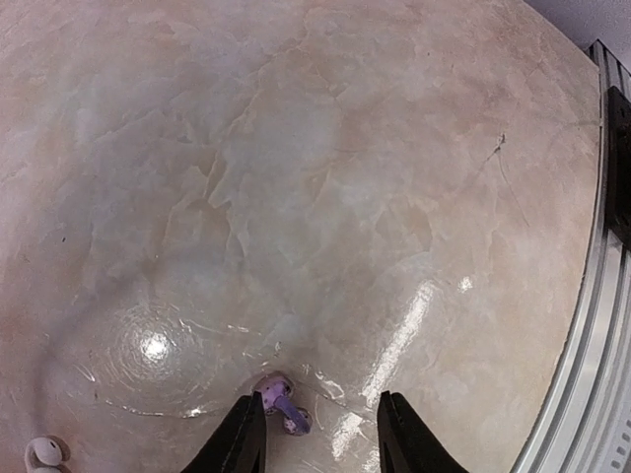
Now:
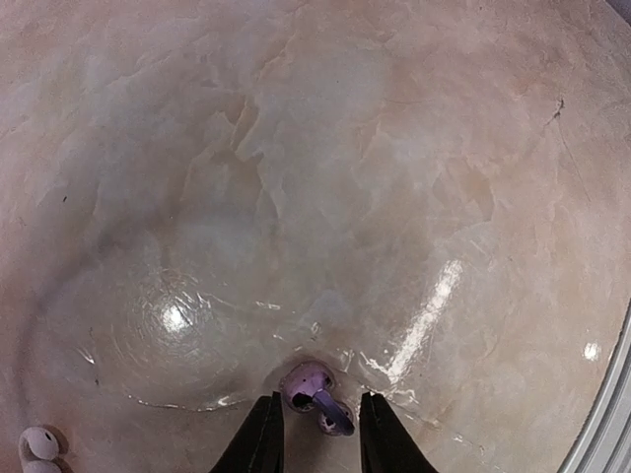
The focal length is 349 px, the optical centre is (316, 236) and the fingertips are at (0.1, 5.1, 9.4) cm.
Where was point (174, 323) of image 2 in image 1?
[160, 345]
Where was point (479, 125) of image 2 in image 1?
[420, 166]
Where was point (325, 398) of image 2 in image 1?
[285, 403]
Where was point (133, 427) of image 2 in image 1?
[127, 433]
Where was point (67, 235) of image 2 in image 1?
[67, 270]
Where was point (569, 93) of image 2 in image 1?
[511, 127]
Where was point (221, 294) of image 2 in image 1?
[199, 319]
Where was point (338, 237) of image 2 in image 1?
[295, 271]
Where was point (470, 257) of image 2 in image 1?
[411, 283]
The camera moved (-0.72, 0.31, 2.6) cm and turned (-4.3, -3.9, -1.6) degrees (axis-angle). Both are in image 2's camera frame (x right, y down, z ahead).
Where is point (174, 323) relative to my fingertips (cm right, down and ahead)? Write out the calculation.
Match in image 1: (160, 345)
Lens distortion: too large to triangulate
Depth: about 11.1 cm
Right of the camera: about -4.9 cm
Down from the camera: about 3.0 cm
Offset = (right, down, depth) - fingertips = (-4.9, 3.0, 11.1) - (0.1, 5.1, 9.4) = (-5.0, -2.1, 1.7) cm
Between the fingers? no
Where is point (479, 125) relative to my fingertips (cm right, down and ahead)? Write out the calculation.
Match in image 1: (420, 166)
Lens distortion: too large to triangulate
Depth: about 14.5 cm
Right of the camera: about 7.6 cm
Down from the camera: about -5.2 cm
Offset = (right, down, depth) - fingertips = (7.6, -5.2, 14.5) - (0.1, 5.1, 9.4) = (7.5, -10.3, 5.1) cm
Between the fingers? no
